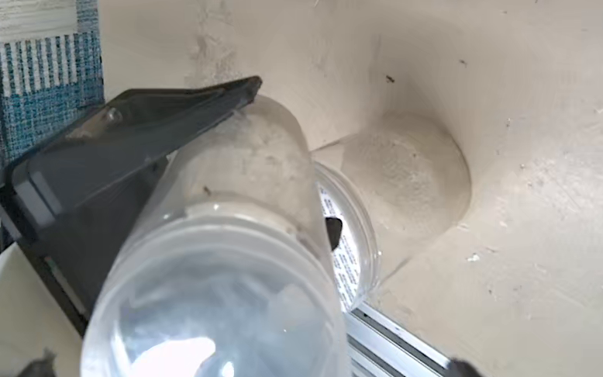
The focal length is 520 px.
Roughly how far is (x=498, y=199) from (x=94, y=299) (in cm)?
25.2

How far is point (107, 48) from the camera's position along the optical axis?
639mm

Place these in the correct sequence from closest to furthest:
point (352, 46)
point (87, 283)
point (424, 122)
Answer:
point (87, 283) → point (424, 122) → point (352, 46)

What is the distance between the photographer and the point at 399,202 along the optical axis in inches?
12.30

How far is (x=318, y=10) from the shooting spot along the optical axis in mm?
391

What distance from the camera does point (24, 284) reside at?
18.6 centimetres

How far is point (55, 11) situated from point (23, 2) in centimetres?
4.4

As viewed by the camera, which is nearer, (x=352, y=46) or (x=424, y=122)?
(x=424, y=122)

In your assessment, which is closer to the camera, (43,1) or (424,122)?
(424,122)

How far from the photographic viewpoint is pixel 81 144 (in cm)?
17.5

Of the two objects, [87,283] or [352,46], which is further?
[352,46]

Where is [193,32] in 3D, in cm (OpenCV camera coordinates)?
(-11.1, -14.8, 50.6)

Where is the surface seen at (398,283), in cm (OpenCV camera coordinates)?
(7.1, 6.3, 42.5)

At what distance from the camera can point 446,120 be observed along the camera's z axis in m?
0.350

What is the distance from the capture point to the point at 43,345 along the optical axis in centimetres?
18.0

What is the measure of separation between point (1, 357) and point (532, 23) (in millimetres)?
289

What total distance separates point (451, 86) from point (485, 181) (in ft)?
0.197

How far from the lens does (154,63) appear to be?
57.0 cm

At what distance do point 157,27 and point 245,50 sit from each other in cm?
14.4

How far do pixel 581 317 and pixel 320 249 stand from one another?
10.59 inches

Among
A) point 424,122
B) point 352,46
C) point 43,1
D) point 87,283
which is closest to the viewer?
point 87,283

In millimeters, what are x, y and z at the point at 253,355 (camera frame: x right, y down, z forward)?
(-10, 30, 112)

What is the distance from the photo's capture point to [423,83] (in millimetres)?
353
